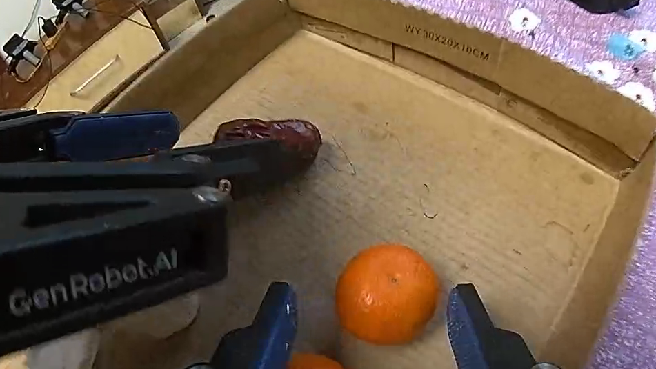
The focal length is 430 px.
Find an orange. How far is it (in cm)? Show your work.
Position in the image: (386, 293)
Endpoints: (335, 294), (438, 294)
Size in the image = 438 - 335 = 103 px
Real size ~ 3.2 cm
Depth = focal length * real size / size in the image = 430 * 3.2 / 103 = 13.4 cm
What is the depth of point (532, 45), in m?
0.204
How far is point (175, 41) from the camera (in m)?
1.658
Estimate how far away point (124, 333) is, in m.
0.145
